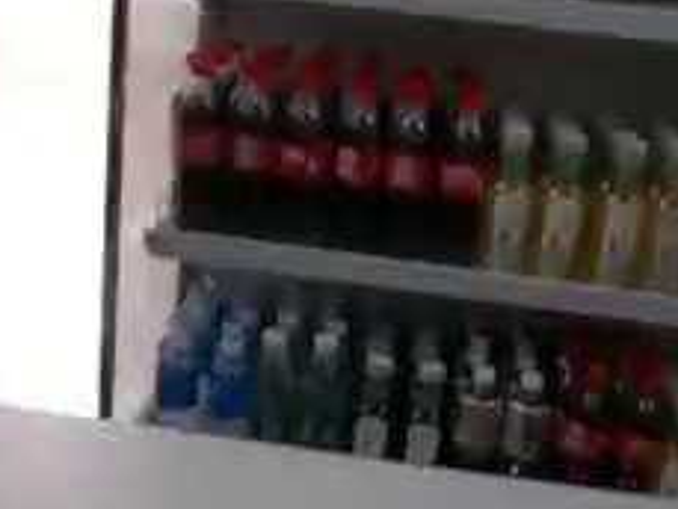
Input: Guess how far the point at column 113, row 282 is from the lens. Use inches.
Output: 50.8 in
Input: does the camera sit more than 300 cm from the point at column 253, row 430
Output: no
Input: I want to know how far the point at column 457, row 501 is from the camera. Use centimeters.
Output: 55.6 cm
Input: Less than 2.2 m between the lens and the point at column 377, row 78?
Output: yes
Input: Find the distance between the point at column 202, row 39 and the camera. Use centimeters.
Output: 163.6 cm
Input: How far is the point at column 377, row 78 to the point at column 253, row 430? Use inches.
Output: 21.3 in
